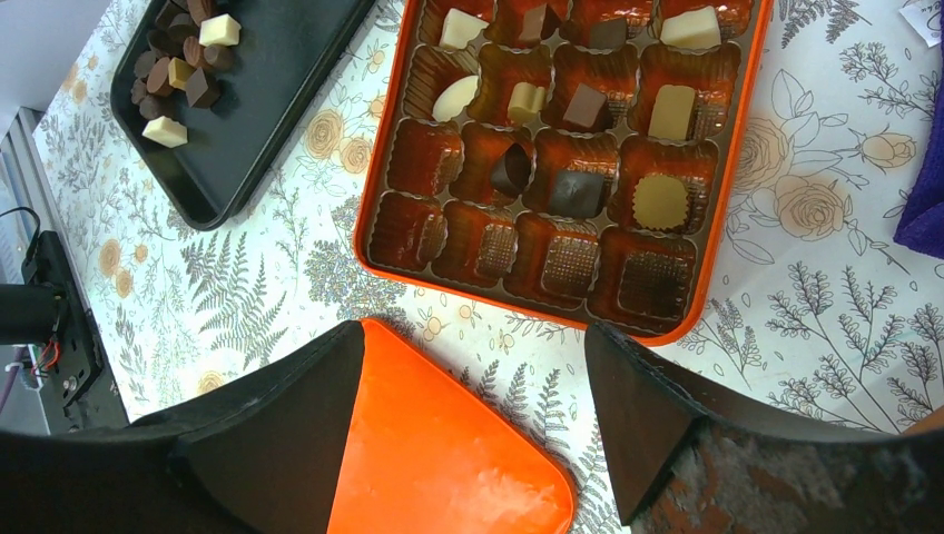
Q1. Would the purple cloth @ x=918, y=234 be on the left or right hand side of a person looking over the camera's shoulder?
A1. right

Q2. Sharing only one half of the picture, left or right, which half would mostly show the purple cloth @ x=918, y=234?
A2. right

